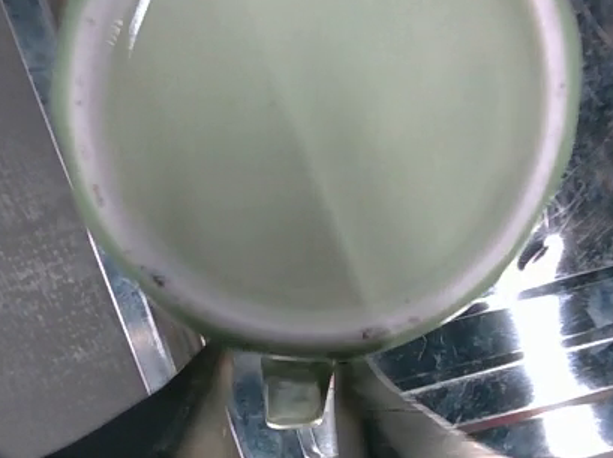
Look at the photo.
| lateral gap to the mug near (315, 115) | right by 0.2 in |
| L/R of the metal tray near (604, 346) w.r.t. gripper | right |
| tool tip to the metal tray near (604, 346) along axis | 1.1 in |
